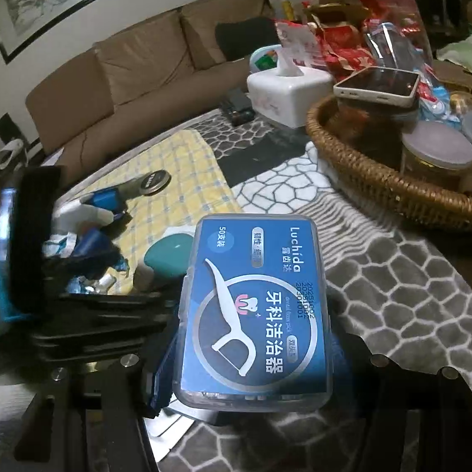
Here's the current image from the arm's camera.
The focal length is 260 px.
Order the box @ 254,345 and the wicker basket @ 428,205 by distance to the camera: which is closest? The box
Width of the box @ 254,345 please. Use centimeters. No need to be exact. About 6 centimeters
